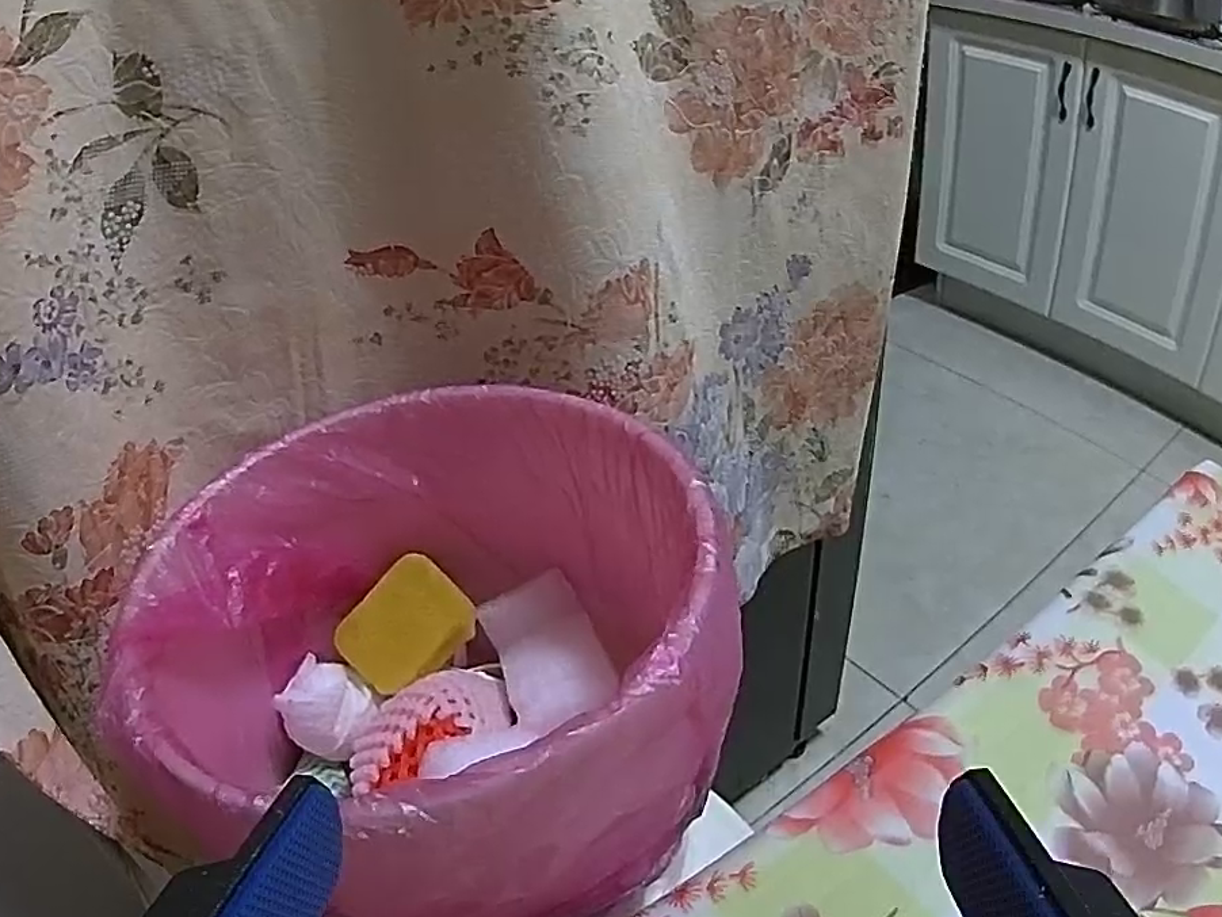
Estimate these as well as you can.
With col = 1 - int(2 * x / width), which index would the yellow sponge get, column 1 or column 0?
column 1
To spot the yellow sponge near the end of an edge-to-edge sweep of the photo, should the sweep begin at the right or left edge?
right
